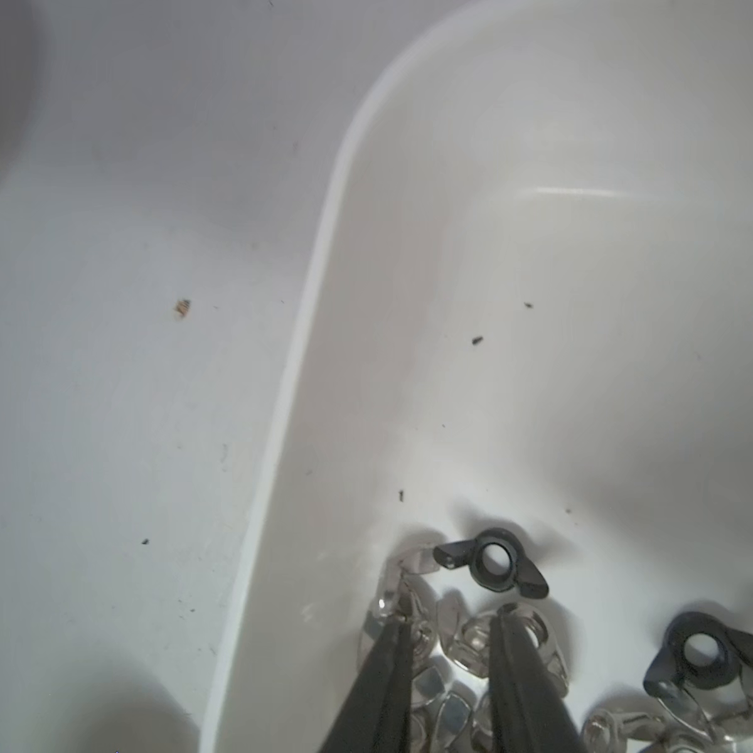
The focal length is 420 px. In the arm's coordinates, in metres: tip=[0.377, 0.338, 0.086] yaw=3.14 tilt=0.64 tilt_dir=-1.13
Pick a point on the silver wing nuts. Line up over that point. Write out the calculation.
Silver wing nuts: at (469, 642)
Going straight down, the gripper lands at: (469, 557)
Offset right in the picture ~ -0.001 m
Offset up in the picture ~ -0.028 m
Picture right, in the arm's axes = (cos(yaw), sin(yaw)) = (cos(3.14), sin(3.14)) = (-1.000, 0.002)
Picture up, in the arm's axes = (-sin(yaw), cos(yaw)) = (-0.002, -1.000)
Move = offset right * picture right + offset up * picture up = -0.001 * (-1.000, 0.002) + (-0.028) * (-0.002, -1.000) = (0.001, 0.028) m
Goal = tip + move = (0.377, 0.338) + (0.001, 0.028) = (0.378, 0.366) m
Length of the move = sqrt(0.001**2 + 0.028**2) = 0.028 m
Lined up before moving (within 0.02 m)? 0.028 >= 0.02, so no
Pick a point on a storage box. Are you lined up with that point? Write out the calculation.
Storage box: at (637, 327)
Going straight down, the gripper lands at: (469, 557)
Offset right in the picture ~ 0.057 m
Offset up in the picture ~ 0.074 m
Picture right, in the arm's axes = (cos(yaw), sin(yaw)) = (cos(3.14), sin(3.14)) = (-1.000, 0.002)
Picture up, in the arm's axes = (-sin(yaw), cos(yaw)) = (-0.002, -1.000)
Move = offset right * picture right + offset up * picture up = 0.057 * (-1.000, 0.002) + 0.074 * (-0.002, -1.000) = (-0.057, -0.074) m
Goal = tip + move = (0.377, 0.338) + (-0.057, -0.074) = (0.320, 0.264) m
Length of the move = sqrt((-0.057)**2 + (-0.074)**2) = 0.093 m
Lined up (within 0.02 m)? 0.093 >= 0.02, so no
